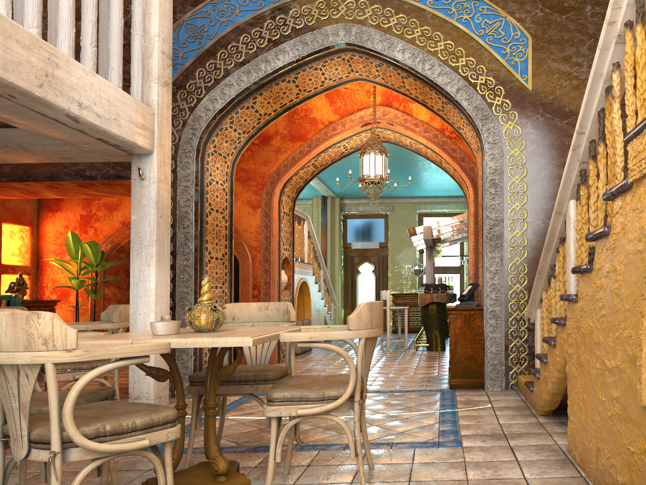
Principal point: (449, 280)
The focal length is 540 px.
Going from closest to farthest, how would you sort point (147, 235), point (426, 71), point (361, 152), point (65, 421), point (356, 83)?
1. point (65, 421)
2. point (147, 235)
3. point (426, 71)
4. point (361, 152)
5. point (356, 83)

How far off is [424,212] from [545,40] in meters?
11.3

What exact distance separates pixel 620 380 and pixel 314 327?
2.05 m

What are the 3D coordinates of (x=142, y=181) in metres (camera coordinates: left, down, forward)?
(2.68, -0.85, 4.62)

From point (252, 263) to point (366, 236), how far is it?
26.6 ft

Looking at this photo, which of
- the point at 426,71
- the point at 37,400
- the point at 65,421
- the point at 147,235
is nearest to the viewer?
the point at 65,421

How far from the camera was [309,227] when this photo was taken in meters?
12.6

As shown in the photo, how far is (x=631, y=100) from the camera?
9.49 ft

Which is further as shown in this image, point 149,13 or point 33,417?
point 149,13

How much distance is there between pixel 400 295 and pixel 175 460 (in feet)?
45.7

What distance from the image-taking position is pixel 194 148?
667 cm

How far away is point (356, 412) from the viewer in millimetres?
3162

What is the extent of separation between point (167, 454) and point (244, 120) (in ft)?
19.0

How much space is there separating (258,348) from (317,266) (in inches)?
380

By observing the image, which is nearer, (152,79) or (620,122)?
(620,122)

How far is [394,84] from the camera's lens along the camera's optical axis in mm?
7631

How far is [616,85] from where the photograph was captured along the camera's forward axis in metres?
3.14

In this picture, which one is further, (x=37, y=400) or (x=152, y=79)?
(x=152, y=79)

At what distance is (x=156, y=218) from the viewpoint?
4.62 metres

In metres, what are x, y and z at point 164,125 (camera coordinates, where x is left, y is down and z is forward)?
(2.58, -1.38, 4.76)

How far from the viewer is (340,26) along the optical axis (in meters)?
6.73

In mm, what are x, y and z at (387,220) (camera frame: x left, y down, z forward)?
(2215, -2005, 17877)

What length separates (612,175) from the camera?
3.24 meters
